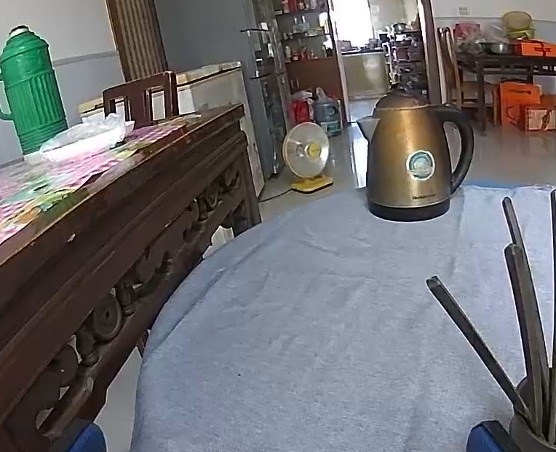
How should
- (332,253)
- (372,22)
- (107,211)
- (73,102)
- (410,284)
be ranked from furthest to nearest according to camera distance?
1. (372,22)
2. (73,102)
3. (332,253)
4. (410,284)
5. (107,211)

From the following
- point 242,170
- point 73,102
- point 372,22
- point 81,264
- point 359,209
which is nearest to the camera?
point 81,264

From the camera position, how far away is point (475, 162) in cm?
295.4

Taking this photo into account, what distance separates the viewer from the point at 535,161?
9.446 feet

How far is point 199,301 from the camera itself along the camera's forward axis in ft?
2.020

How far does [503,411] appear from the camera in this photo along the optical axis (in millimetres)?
339

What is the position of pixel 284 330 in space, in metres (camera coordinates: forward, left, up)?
(0.518, -0.008, -0.123)

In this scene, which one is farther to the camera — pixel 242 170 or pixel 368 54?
pixel 368 54

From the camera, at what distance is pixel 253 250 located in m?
0.745

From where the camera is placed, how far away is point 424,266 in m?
0.600

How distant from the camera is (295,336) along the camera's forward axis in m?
0.505

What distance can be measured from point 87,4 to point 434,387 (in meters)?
2.475

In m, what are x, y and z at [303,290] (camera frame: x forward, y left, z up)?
(0.596, -0.034, -0.087)

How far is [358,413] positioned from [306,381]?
0.072 meters

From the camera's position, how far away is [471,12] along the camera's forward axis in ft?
12.991

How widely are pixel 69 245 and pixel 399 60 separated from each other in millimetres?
4784

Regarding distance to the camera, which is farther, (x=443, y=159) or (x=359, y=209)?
(x=359, y=209)

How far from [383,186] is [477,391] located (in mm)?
446

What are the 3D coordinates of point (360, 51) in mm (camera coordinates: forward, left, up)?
(4613, -887, 1948)

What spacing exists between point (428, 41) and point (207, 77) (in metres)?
3.174

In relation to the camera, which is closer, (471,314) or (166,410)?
(166,410)

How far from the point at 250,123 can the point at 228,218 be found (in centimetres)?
181.8

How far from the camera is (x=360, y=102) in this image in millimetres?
4787
